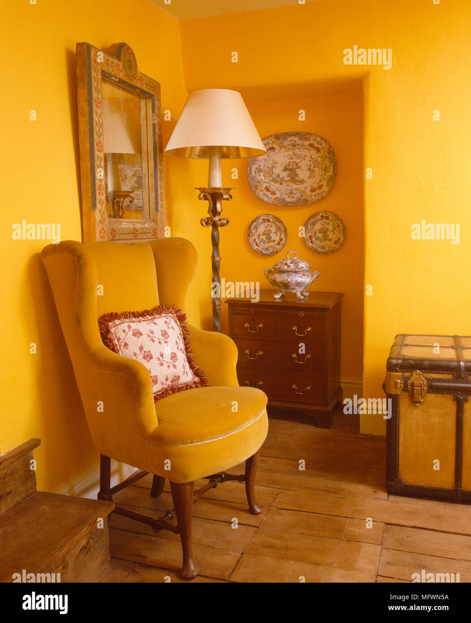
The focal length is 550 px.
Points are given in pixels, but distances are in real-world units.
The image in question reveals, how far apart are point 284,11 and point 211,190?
114 cm

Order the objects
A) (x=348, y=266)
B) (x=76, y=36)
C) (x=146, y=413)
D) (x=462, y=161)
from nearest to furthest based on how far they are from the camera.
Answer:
(x=146, y=413)
(x=76, y=36)
(x=462, y=161)
(x=348, y=266)

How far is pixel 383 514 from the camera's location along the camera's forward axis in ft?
7.81

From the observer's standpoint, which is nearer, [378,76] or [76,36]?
[76,36]

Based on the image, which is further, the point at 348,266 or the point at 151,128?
the point at 348,266

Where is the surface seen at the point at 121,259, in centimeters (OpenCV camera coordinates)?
(-51, -23, 243)

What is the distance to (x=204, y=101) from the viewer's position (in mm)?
2824

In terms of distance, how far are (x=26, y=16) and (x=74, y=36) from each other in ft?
1.03

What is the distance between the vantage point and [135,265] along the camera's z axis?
2.50 meters

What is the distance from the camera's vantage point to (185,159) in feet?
11.4

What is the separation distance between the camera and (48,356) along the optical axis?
2.28 metres

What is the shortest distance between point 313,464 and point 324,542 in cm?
74

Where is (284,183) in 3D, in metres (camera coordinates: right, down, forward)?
(0.33, -0.87, 3.72)

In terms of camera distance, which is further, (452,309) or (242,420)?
(452,309)

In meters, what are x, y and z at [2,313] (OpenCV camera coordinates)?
(-0.86, 0.01, 2.03)

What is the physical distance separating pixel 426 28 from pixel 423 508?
7.91 feet

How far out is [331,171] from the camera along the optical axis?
3.62 meters

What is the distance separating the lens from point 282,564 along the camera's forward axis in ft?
6.64

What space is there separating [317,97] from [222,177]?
2.71 ft

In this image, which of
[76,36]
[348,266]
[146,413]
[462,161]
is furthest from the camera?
[348,266]

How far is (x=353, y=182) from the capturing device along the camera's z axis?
3.60 m

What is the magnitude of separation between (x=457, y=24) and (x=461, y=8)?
8 centimetres

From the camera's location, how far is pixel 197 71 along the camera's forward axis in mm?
3395
